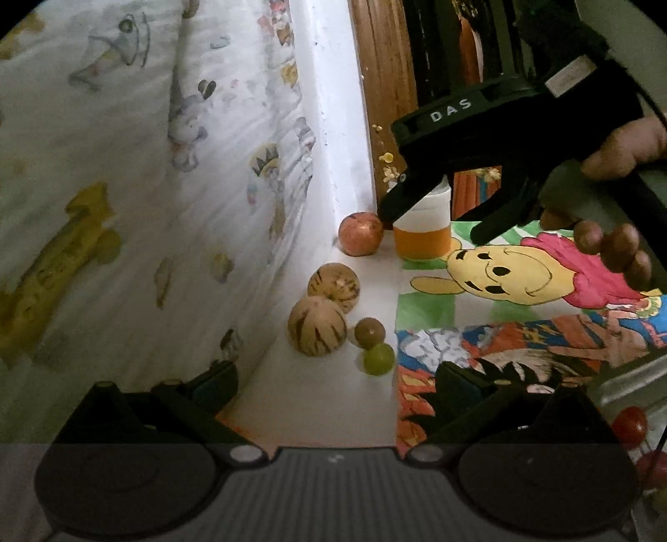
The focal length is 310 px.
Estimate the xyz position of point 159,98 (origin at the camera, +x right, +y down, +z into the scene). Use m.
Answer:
(-0.083, -0.089, 0.106)

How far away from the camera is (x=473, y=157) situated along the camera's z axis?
0.14m

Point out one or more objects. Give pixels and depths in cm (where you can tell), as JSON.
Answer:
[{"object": "metal tray", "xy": [629, 375]}, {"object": "red apple", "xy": [361, 239], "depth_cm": 42.0}, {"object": "printed cloth", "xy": [146, 187], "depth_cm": 11.0}, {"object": "green grape", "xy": [378, 359], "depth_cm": 23.8}, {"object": "glass jar", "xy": [423, 227]}, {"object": "small brown fruit", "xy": [369, 332], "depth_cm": 26.1}]

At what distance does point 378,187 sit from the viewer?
1.498 feet

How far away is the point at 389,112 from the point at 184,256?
0.37 metres

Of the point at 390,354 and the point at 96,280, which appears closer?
the point at 96,280

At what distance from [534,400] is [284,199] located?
0.761 feet

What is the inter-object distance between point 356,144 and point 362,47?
15.8 centimetres

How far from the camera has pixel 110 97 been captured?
78mm

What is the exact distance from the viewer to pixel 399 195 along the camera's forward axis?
17.5 centimetres

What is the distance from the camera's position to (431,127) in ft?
0.39

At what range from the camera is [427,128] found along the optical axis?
121 mm

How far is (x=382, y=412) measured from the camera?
0.21 meters

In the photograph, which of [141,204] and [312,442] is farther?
[312,442]

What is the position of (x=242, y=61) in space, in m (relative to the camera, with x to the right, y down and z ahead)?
(-0.071, -0.170, 0.177)

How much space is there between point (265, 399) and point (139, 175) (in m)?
0.18

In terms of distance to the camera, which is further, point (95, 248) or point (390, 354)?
point (390, 354)

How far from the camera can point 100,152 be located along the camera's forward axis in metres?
0.08
